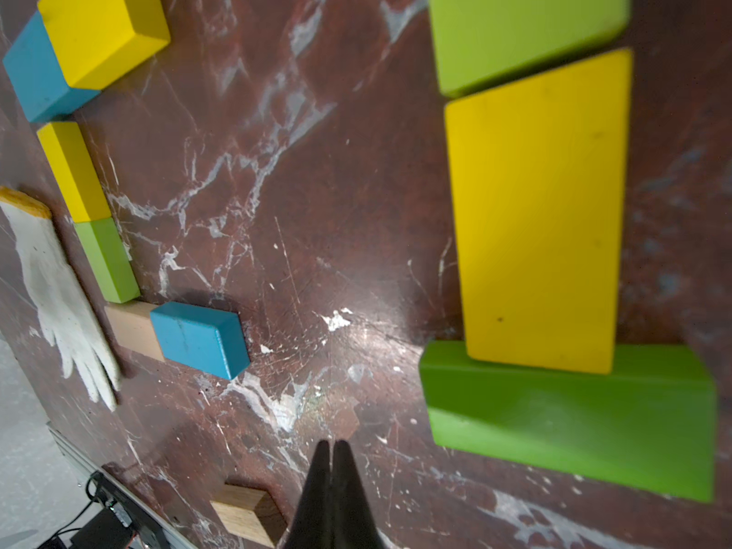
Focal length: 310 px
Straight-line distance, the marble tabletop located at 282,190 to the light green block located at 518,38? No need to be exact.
80 millimeters
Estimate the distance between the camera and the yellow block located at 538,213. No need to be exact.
70 millimeters
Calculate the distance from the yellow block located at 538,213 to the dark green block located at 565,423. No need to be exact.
51 millimeters
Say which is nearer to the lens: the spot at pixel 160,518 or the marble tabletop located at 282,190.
The marble tabletop located at 282,190
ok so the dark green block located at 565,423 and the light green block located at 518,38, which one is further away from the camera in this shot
The dark green block
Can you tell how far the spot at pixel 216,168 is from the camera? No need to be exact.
123 millimeters
